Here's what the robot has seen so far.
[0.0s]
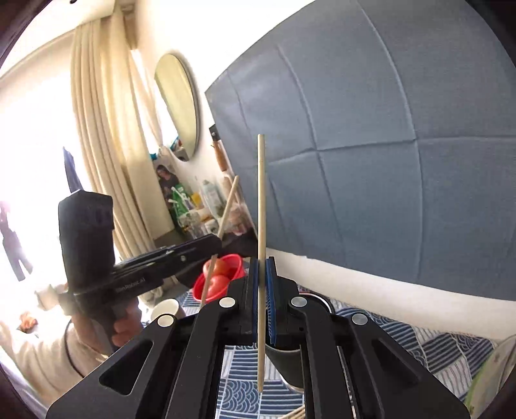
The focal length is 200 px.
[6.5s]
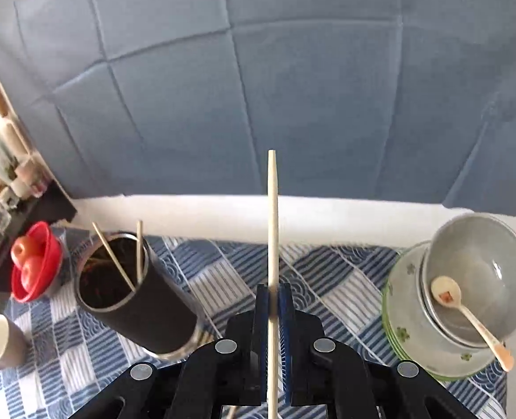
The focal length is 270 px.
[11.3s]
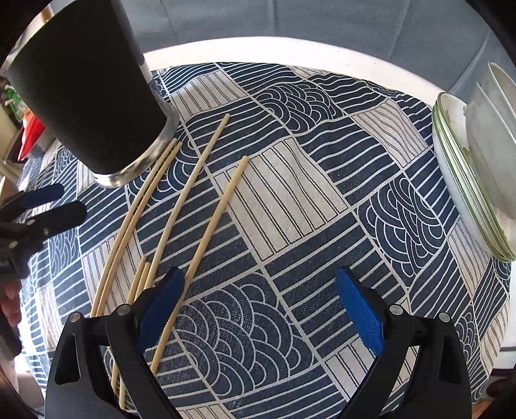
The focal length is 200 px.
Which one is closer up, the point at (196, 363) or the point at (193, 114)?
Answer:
point at (196, 363)
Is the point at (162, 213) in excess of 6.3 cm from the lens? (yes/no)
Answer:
Yes.
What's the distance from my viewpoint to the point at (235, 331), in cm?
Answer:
10.7
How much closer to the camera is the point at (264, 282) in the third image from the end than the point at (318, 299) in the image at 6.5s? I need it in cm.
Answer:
25.7
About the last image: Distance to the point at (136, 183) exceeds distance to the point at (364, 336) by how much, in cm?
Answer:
8.3
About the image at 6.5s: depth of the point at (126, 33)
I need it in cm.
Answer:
30.6
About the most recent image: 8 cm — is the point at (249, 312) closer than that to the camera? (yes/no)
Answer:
No.
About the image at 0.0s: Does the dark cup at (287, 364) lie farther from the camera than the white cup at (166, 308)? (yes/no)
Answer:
No.
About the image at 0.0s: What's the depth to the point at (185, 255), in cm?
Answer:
16.3
